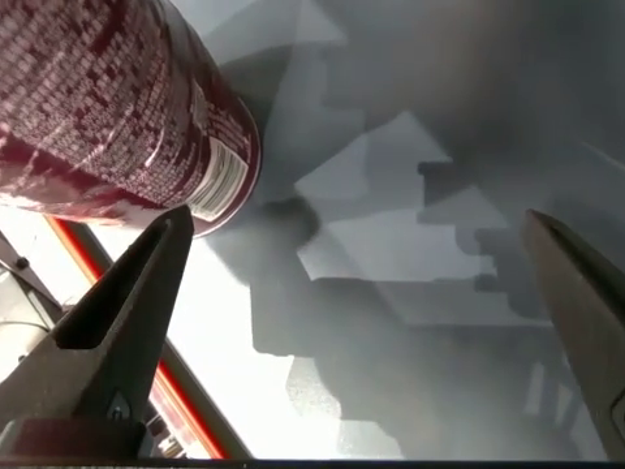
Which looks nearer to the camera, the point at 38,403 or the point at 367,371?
the point at 38,403

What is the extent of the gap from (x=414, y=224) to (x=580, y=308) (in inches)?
3.48

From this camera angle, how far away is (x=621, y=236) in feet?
0.55

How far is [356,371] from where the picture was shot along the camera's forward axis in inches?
6.68

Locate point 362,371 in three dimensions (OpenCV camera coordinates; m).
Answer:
(0.020, 0.055, 0.170)

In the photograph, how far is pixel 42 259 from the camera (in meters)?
0.38

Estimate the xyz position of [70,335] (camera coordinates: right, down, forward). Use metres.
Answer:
(-0.045, 0.019, 0.080)

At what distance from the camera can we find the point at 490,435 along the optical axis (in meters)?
0.16

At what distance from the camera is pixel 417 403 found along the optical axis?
0.17m

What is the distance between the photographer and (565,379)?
0.531ft

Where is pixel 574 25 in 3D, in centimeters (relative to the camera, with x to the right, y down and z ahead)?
(11.7, -9.3, 18.3)

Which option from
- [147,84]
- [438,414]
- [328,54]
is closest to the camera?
[147,84]

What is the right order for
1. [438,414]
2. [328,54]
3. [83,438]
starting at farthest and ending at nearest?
[328,54] > [438,414] > [83,438]

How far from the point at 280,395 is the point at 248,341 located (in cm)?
2.5

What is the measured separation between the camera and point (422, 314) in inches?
6.72

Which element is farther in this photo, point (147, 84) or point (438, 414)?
point (438, 414)

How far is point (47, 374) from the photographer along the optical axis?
71mm

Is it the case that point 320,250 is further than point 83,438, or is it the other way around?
point 320,250

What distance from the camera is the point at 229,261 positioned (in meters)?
0.18

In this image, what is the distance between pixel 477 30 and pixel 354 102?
6.4 cm

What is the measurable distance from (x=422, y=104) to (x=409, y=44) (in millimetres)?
29

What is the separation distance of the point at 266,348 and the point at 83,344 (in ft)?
0.33
